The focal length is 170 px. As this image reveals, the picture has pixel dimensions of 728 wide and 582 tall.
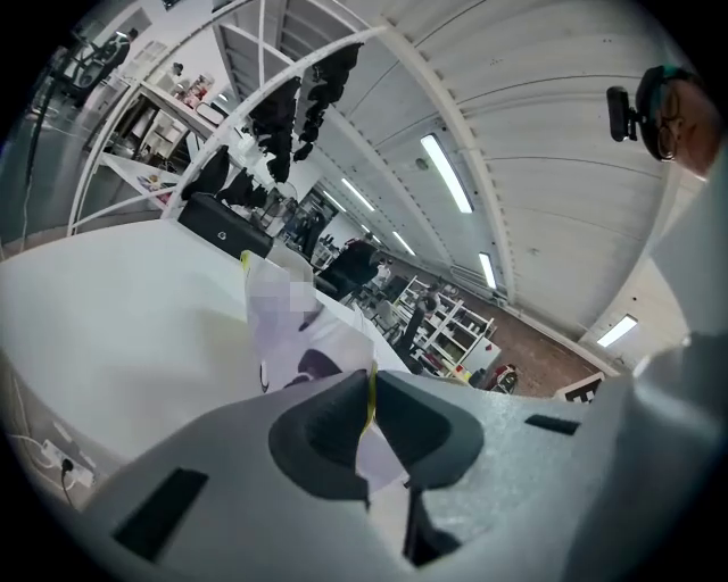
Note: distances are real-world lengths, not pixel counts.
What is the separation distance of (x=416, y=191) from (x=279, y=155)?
9.060 ft

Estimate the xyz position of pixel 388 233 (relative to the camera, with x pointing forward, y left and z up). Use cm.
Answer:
(471.8, -60.8, 150.1)

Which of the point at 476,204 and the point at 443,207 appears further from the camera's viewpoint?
the point at 443,207

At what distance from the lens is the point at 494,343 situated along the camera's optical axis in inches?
124.69

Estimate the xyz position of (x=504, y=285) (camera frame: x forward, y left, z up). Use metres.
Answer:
(3.400, -3.229, 0.010)

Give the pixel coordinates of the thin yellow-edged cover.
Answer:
(299, 340)

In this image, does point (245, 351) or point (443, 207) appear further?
point (443, 207)

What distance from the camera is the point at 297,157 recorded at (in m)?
1.74

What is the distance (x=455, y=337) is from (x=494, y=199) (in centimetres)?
314.8

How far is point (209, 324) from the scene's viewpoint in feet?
0.55

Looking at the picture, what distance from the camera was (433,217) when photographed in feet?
11.20

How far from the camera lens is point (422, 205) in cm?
331.7

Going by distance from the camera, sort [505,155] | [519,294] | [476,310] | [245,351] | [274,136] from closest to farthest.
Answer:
1. [245,351]
2. [274,136]
3. [505,155]
4. [519,294]
5. [476,310]

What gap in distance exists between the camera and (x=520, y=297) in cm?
319.3

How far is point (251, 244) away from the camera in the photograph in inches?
14.58

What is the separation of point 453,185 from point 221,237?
235.4cm

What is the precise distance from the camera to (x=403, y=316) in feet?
9.11

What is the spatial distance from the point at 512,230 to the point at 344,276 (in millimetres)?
2601
